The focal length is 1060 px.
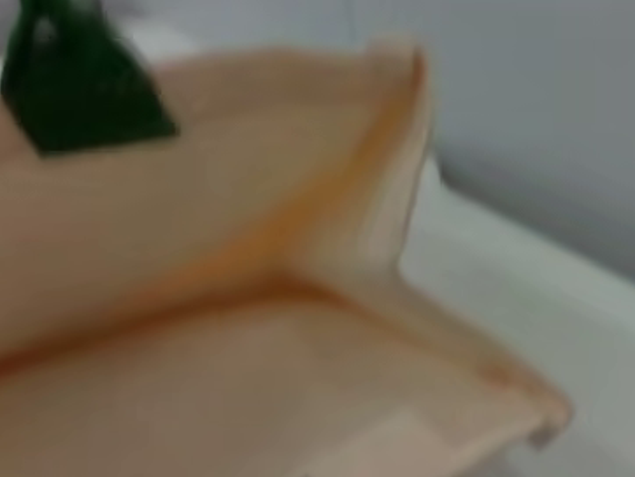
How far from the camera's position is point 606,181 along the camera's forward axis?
20.19 inches

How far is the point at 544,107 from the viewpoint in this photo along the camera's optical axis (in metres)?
0.529

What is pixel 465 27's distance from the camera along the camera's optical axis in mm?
555

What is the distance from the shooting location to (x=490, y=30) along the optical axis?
540 mm

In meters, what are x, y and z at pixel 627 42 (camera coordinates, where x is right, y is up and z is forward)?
(0.136, 0.086, 0.466)

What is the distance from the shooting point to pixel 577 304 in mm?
468

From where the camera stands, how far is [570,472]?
0.380m

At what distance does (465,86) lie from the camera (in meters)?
0.575

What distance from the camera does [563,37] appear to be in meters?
0.498

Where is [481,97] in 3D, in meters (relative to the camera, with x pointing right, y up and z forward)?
(0.088, 0.076, 0.567)

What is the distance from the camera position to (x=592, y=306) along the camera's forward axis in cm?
46.6
